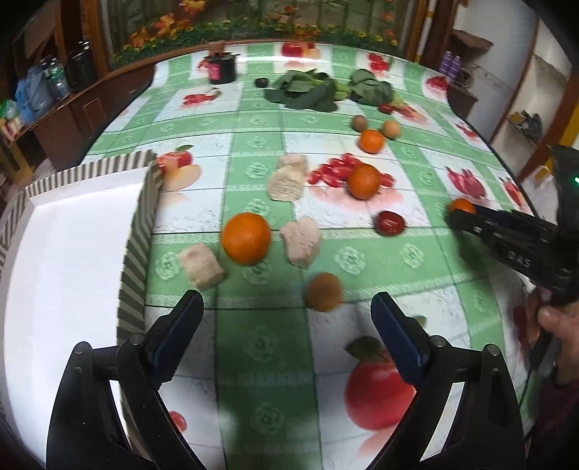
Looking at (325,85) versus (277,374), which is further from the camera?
(325,85)

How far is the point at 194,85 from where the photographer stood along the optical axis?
34.9 centimetres

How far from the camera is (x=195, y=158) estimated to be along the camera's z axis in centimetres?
21.3

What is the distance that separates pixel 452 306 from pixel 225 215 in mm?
205

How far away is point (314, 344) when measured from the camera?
0.412ft

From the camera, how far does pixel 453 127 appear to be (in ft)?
1.157

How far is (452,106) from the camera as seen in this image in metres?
0.413

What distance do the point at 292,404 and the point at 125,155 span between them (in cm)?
24.0

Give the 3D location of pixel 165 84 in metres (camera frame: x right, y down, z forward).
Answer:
(-0.277, -0.347, 0.366)

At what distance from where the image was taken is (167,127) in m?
0.251

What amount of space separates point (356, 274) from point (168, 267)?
0.139 meters

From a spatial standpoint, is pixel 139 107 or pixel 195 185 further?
pixel 139 107

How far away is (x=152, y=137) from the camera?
0.776 ft

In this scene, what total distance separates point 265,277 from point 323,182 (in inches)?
4.21

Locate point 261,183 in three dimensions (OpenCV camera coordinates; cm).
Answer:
(-2.3, -4.8, 19.6)

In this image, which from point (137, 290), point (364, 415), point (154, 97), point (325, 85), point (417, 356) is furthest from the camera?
point (154, 97)

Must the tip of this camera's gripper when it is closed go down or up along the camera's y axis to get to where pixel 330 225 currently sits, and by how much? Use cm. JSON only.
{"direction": "up", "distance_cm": 4.3}

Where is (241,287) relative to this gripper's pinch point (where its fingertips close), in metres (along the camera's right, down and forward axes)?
(-0.030, 0.000, 0.013)

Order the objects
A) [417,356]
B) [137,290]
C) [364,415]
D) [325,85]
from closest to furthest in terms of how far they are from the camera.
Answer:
[417,356]
[364,415]
[137,290]
[325,85]

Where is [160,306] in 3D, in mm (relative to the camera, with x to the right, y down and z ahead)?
(-87, 49, 130)

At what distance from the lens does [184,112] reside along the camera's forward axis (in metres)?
0.275

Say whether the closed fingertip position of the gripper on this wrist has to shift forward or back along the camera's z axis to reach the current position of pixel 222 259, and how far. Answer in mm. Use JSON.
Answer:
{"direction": "forward", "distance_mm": 24}

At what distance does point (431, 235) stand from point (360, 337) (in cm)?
12.3

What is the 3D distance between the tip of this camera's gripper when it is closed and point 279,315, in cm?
1.7

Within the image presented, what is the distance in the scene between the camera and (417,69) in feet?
1.250

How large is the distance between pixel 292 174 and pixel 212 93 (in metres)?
0.279

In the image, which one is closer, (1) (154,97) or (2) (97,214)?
(2) (97,214)
